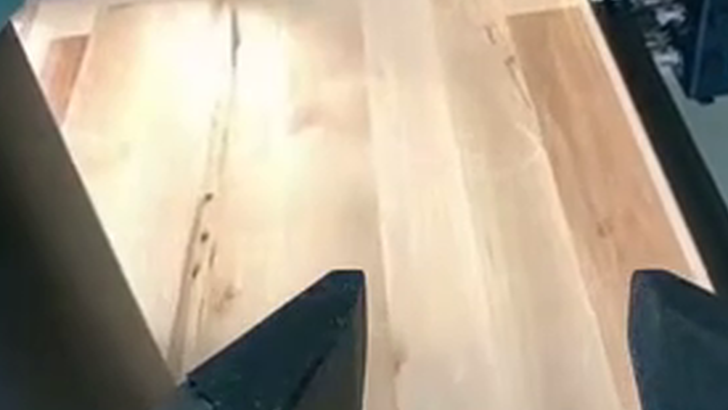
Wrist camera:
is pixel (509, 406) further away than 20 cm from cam Yes
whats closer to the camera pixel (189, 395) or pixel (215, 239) Going with pixel (189, 395).
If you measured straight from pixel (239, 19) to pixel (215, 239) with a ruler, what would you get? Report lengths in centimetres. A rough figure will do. Approximately 19 cm.
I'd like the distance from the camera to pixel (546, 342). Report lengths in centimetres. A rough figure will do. Looks like 35 cm.
